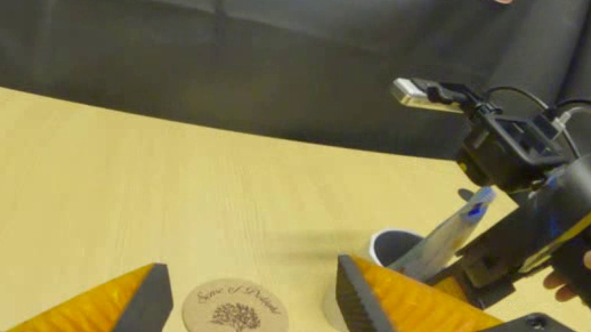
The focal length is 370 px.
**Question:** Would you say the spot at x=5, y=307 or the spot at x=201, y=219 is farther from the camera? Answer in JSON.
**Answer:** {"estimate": "spot at x=201, y=219"}

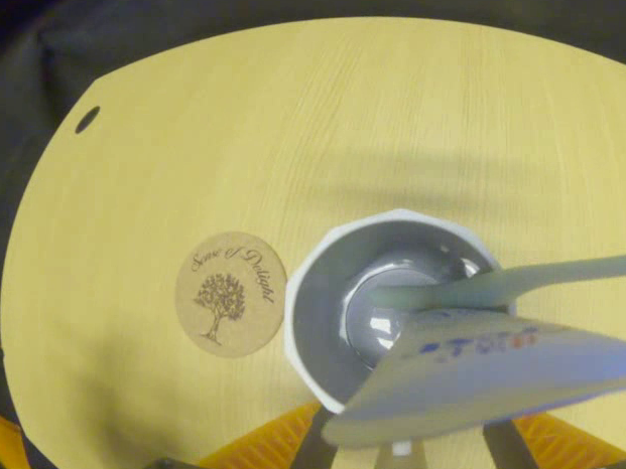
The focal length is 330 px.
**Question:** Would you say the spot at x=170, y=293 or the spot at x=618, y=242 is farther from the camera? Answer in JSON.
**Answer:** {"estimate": "spot at x=170, y=293"}

